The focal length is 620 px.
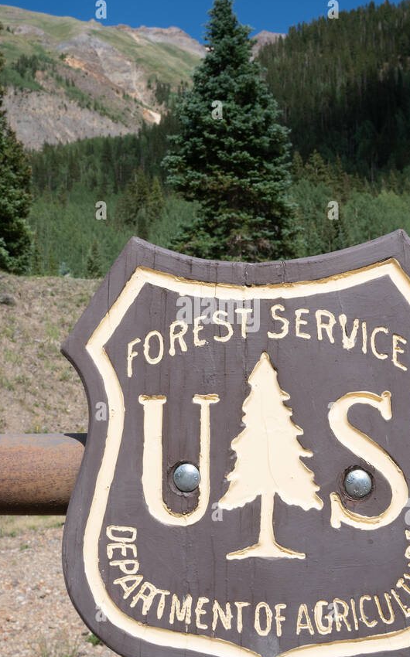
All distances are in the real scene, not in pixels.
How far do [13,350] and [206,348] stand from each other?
12594mm

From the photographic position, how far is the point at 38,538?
7.51 m

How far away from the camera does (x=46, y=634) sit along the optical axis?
14.7 ft

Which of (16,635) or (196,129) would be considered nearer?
(16,635)

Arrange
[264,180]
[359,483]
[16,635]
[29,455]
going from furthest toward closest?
[264,180] → [16,635] → [29,455] → [359,483]

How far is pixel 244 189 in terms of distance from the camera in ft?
54.9

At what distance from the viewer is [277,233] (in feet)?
57.2

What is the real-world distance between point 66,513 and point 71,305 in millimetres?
13973

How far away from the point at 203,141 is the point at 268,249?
3.42 metres

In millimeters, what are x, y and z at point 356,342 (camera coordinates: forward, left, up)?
(1331, -325, -29)

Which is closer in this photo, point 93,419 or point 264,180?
point 93,419

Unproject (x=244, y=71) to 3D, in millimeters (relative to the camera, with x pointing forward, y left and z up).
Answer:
(17556, -1093, 7144)

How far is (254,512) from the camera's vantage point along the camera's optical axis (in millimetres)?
1303

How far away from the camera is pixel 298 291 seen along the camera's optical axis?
136cm

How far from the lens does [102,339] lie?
54.1 inches

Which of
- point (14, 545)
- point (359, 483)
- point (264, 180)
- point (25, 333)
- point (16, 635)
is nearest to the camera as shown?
point (359, 483)

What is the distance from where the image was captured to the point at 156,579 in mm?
1289

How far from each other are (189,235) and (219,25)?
6.04m

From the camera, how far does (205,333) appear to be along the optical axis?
1.35 m

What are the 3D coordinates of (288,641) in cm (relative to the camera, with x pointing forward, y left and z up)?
(126, -17, -64)

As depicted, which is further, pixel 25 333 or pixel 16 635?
pixel 25 333

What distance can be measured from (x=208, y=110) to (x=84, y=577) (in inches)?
668

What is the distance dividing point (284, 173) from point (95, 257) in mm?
38400
